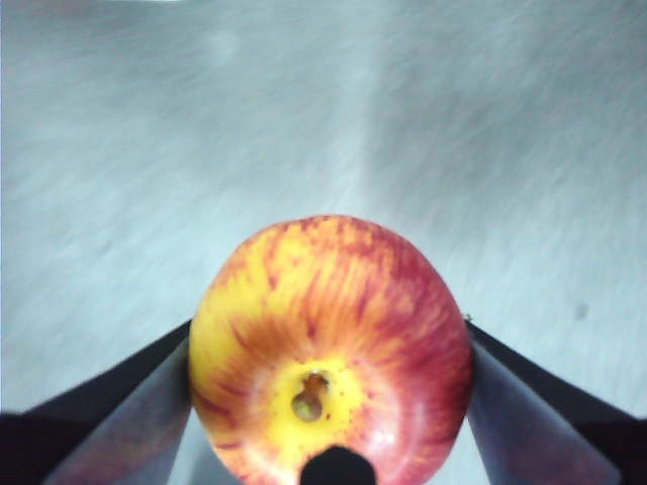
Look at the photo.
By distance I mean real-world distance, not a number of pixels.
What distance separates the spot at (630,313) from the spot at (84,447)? ~8.9 in
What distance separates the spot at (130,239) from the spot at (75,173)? ~1.9 in
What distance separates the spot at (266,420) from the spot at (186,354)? ~1.0 in
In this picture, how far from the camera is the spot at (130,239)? ~9.9 in
